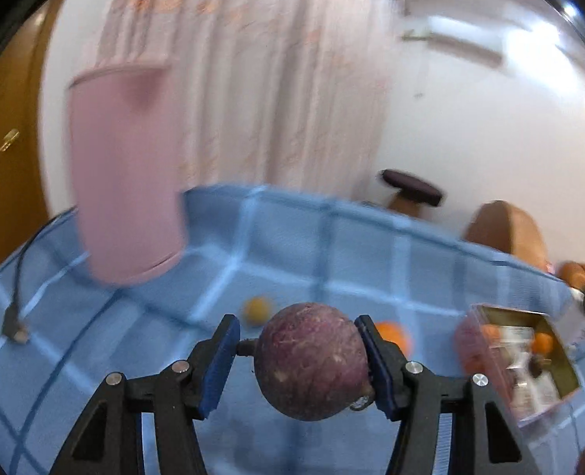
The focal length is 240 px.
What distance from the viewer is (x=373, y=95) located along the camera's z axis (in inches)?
72.38

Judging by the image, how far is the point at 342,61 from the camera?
1303 millimetres

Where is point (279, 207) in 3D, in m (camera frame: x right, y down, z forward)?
(-0.018, -0.041, 0.322)

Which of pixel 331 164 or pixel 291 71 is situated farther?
pixel 331 164

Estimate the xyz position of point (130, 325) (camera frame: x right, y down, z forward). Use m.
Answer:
(-0.150, 0.077, 0.173)

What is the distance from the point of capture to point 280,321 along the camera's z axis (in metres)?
0.087

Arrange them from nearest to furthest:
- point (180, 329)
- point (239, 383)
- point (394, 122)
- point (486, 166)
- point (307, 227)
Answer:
1. point (239, 383)
2. point (180, 329)
3. point (307, 227)
4. point (486, 166)
5. point (394, 122)

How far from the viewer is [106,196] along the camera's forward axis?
0.578 ft

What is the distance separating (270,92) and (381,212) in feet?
3.380

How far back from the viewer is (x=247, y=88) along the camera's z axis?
945mm

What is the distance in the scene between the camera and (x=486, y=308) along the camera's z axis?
215mm

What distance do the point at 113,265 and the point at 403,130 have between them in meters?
2.645

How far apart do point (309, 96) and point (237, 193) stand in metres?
1.204

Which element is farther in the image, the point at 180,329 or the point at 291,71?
the point at 291,71

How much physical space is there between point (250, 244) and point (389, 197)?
2.489m

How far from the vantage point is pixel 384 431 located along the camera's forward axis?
126 millimetres

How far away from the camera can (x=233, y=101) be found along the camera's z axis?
3.120ft

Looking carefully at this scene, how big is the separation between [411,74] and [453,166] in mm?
1049

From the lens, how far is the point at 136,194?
19.3 cm

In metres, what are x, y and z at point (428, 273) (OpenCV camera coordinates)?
(0.190, 0.047, 0.294)

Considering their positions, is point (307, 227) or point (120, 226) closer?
point (120, 226)

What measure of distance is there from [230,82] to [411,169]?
2.051m

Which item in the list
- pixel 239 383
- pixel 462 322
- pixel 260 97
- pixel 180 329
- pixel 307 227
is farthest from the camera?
pixel 260 97
